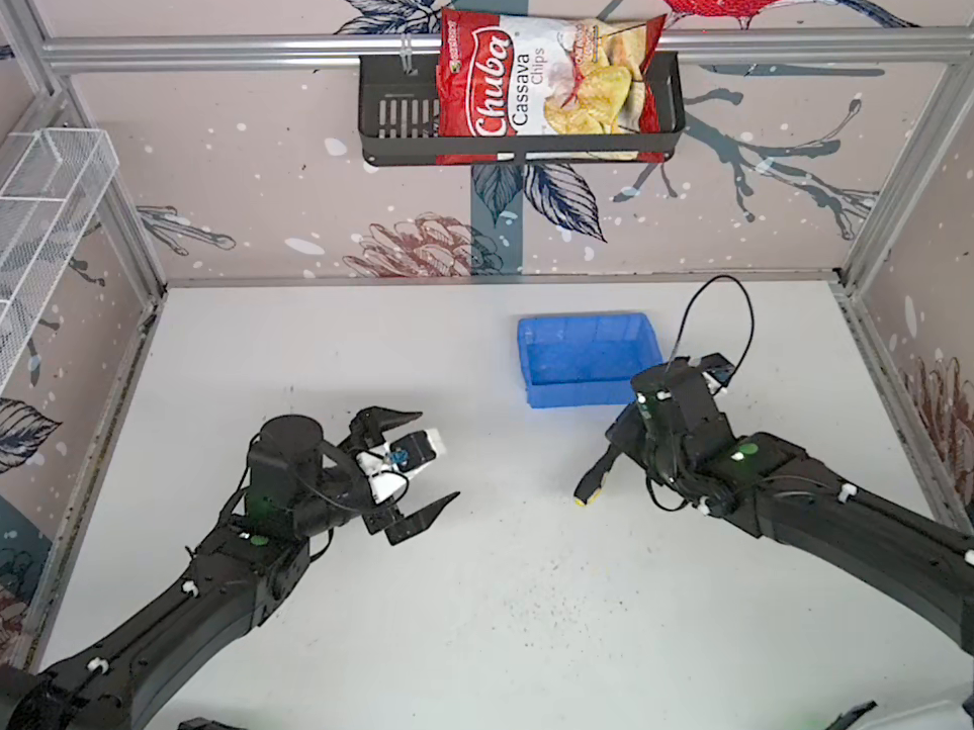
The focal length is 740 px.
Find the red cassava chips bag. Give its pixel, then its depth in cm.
(503, 74), 89.2 cm
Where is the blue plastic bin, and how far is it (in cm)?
(568, 362), 110.6 cm
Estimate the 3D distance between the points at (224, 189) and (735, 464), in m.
0.874
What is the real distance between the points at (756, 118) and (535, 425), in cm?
54.3
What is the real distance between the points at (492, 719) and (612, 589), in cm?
20.8
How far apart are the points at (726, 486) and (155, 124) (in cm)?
90.6
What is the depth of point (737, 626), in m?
0.873
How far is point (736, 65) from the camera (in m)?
1.000
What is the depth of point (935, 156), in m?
1.054
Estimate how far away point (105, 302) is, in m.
1.148
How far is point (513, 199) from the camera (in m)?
1.171
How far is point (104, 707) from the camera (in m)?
0.440
